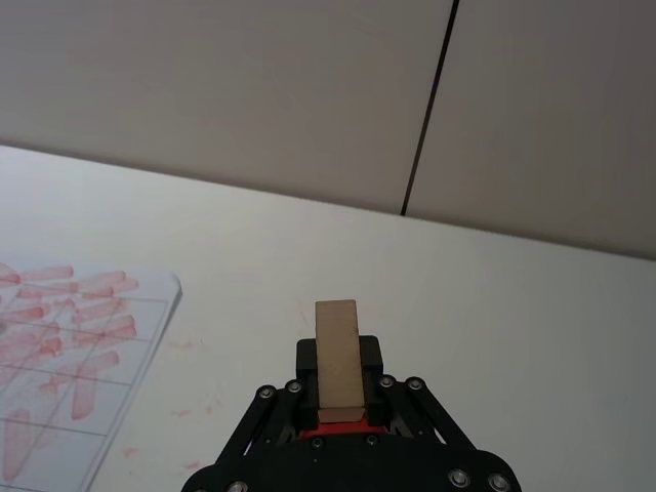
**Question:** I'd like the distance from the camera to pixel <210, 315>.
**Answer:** 32.0 cm

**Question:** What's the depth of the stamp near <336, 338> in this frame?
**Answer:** 15.9 cm

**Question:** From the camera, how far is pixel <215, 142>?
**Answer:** 42.3 cm

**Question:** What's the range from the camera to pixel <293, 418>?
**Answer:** 13.7 cm

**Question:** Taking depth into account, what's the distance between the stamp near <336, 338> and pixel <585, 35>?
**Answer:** 31.4 cm

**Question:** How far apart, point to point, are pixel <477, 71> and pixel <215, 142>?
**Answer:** 26.2 cm

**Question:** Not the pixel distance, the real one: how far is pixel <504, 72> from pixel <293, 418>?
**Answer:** 32.4 cm

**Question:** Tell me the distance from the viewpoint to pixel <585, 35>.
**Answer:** 30.7 cm

